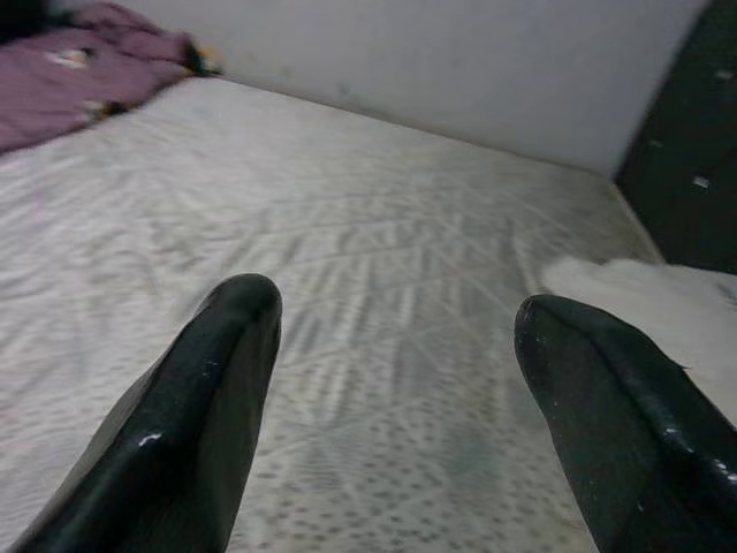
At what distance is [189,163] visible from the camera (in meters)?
0.958

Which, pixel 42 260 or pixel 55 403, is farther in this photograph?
pixel 42 260

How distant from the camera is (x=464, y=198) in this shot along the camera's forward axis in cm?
107.1

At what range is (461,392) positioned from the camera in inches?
23.16

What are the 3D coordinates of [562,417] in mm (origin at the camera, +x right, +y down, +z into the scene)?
(35, 26, 85)

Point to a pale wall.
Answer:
(461, 69)

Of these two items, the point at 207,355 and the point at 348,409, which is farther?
the point at 348,409

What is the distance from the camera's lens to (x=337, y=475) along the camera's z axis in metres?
0.463

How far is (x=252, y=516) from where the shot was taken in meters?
0.415

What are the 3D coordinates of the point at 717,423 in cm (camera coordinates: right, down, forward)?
(4.4, 1.9, 5.9)

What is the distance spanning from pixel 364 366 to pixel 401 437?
0.347ft

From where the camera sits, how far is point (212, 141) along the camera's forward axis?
106.6 cm

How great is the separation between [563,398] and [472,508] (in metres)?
0.439

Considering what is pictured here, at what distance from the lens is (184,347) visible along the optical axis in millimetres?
71

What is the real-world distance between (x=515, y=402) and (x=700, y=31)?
1073 mm

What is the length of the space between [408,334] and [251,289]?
1.880 feet

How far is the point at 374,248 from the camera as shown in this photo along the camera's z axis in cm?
82.3

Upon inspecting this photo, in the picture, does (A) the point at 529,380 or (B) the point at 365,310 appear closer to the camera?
(A) the point at 529,380
